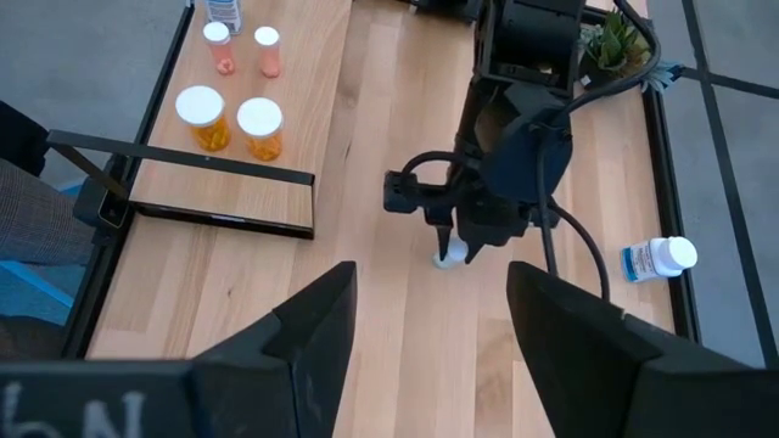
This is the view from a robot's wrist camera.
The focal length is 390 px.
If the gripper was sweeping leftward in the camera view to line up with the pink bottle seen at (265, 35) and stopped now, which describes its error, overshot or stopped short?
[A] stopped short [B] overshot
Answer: A
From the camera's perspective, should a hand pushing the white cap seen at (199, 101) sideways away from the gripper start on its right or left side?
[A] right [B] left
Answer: A
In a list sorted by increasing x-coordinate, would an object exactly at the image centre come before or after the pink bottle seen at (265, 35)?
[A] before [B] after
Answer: B
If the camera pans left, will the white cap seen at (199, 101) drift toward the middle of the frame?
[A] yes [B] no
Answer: A
